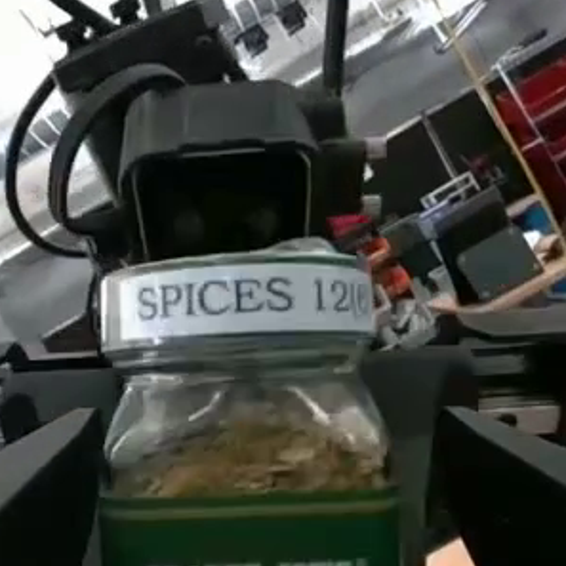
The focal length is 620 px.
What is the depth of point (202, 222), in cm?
16.7
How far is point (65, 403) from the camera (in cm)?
14.8
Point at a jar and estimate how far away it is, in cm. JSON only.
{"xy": [248, 509], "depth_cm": 8.9}
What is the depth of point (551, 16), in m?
4.30
